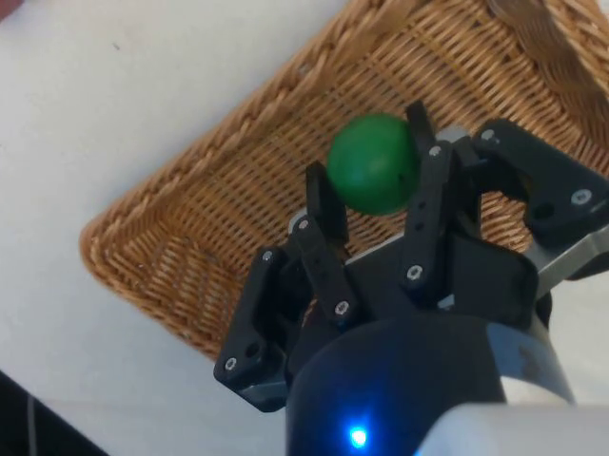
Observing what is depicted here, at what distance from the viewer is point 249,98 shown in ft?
0.898

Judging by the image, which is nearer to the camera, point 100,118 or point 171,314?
point 100,118

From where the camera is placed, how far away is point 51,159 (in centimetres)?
37.4

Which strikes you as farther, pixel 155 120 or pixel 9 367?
pixel 9 367

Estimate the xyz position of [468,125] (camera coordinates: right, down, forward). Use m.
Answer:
(0.091, -0.063, 0.325)

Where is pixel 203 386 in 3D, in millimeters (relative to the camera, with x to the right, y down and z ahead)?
(-95, 137, 535)

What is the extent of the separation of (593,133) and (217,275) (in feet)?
0.819

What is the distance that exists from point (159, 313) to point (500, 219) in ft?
0.727

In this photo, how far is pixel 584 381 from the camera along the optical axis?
494 mm

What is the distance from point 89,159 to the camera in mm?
373

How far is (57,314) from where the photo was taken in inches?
18.77

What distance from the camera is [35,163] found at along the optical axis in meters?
0.377

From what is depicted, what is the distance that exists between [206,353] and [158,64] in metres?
0.187

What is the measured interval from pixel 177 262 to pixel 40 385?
10.05 inches

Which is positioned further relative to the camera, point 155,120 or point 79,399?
point 79,399

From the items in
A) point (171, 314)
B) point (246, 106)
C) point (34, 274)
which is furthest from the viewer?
point (34, 274)

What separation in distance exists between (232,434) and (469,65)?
0.438 m

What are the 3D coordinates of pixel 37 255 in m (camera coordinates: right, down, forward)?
(-0.199, 0.013, 0.432)

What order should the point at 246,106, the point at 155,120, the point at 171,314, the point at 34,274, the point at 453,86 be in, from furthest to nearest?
the point at 34,274 > the point at 171,314 > the point at 155,120 > the point at 453,86 > the point at 246,106

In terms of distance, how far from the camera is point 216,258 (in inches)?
16.04

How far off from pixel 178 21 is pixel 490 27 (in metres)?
0.161

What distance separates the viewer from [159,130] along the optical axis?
1.166 feet

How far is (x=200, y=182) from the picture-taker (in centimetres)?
36.3
